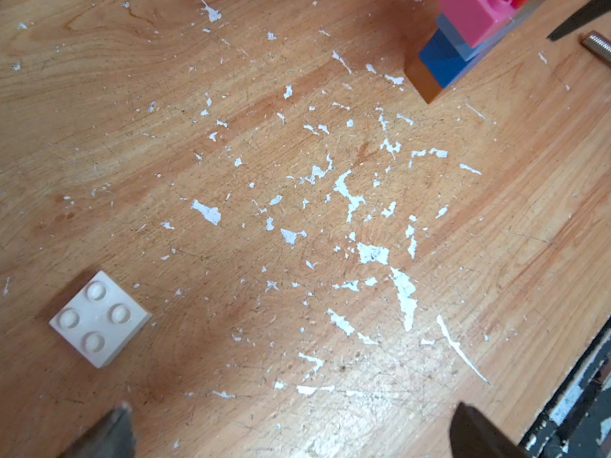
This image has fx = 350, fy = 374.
[request] Give the depth of the white lego brick seen at <102, 316> relative to the camera. [cm] Digits only.
[reply] 17.4
[request] Give the depth of the pink brick seen at <476, 4> relative to the camera. [cm] Digits only.
[reply] 18.5
[request] Would the jaws have to travel up or down in the wrist-cam image to be aimed directly at the pink brick seen at <476, 4>?
[reply] up
[request] to reach the pink brick seen at <476, 4> do the jaws go right? Answer yes or no.
[reply] yes
[request] The white lego brick seen at <102, 316> on the left side of the tool? Answer yes or no.
[reply] yes
